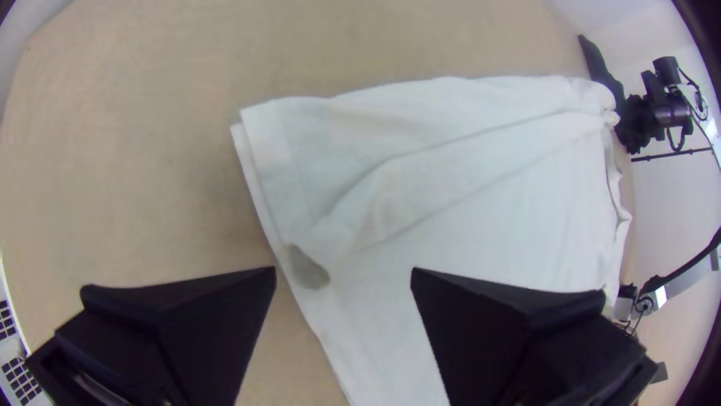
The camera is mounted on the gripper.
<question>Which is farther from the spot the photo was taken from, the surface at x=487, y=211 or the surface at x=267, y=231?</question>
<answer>surface at x=487, y=211</answer>
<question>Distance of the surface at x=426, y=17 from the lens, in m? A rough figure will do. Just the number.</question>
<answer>0.18</answer>
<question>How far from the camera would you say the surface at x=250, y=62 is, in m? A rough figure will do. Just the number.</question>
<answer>0.14</answer>
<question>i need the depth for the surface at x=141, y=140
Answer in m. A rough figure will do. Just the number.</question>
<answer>0.12</answer>
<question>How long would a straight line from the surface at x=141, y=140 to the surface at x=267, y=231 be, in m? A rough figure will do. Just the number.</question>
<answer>0.10</answer>
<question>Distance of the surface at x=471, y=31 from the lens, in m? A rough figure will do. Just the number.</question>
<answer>0.19</answer>
